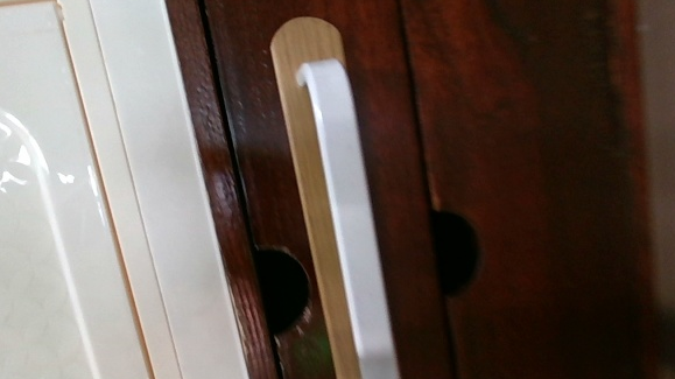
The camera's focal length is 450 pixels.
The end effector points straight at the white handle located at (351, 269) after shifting 0.02 meters right and 0.04 meters up.
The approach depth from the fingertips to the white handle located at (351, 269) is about 0.01 meters.
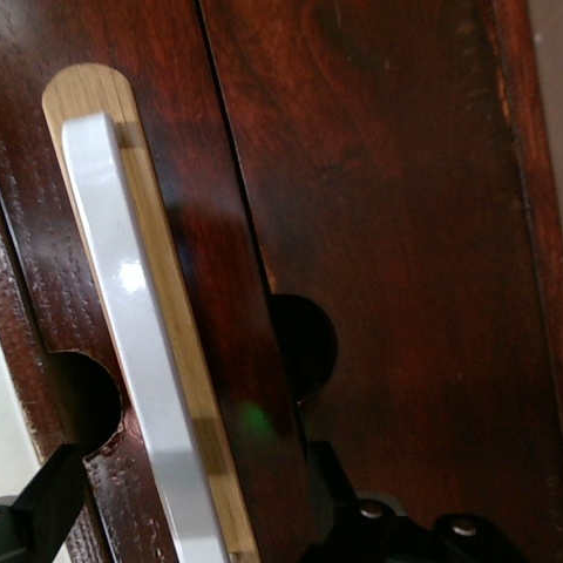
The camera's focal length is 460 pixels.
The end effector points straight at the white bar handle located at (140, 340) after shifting 0.01 meters left and 0.04 meters up.
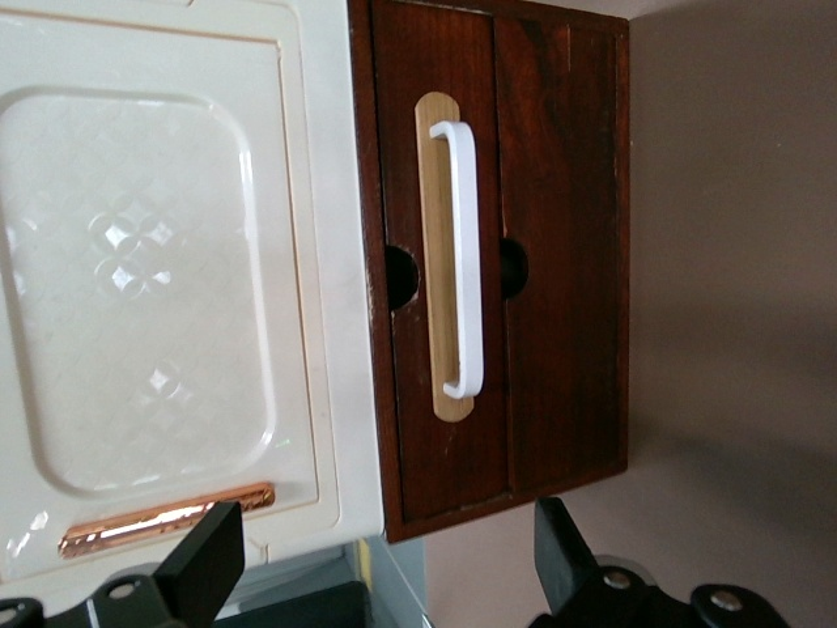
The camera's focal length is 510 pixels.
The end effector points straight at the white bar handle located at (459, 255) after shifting 0.03 meters right and 0.07 meters up.
